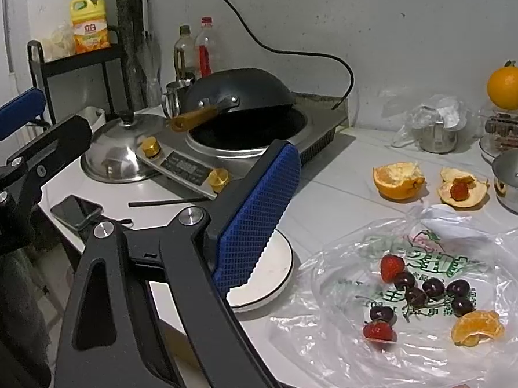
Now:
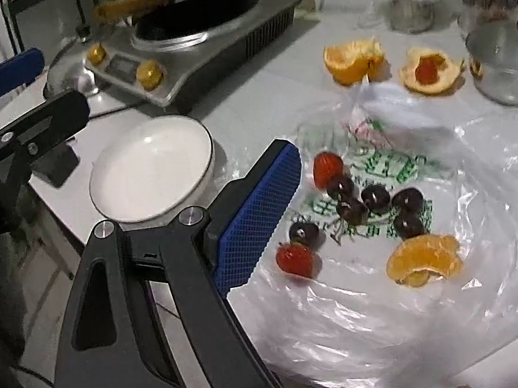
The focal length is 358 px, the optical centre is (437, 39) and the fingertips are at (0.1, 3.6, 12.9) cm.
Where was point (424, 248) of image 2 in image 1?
[478, 319]
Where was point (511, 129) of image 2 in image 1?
out of view
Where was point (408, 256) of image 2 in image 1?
[467, 325]
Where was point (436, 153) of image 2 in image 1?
[477, 254]
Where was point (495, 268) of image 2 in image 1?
out of view
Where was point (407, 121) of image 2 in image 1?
[456, 233]
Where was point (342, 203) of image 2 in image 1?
[409, 292]
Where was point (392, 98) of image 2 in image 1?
[446, 216]
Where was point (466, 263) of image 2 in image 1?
[506, 329]
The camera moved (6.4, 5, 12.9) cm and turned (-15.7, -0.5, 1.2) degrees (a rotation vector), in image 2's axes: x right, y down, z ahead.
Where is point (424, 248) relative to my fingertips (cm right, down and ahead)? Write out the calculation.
In image 1: (478, 319)
Lens distortion: too large to triangulate
Depth by eye ≈ 24.4 cm
Right of the camera ≈ -1.1 cm
Down from the camera ≈ 16.3 cm
Offset = (right, down, depth) - fingertips = (-1.1, 16.3, 24.4) - (0.1, 3.6, 12.9) = (-1.2, 12.7, 11.5) cm
If I closed now, would that point be between the fingertips? no
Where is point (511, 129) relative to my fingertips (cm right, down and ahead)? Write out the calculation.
In image 1: out of view, so can't triangulate
Depth by eye ≈ 29.2 cm
Right of the camera ≈ 6.2 cm
Down from the camera ≈ 7.6 cm
Offset = (right, down, depth) - fingertips = (6.2, 7.6, 29.2) - (0.1, 3.6, 12.9) = (6.1, 4.0, 16.3) cm
If I closed now, would that point be between the fingertips? no
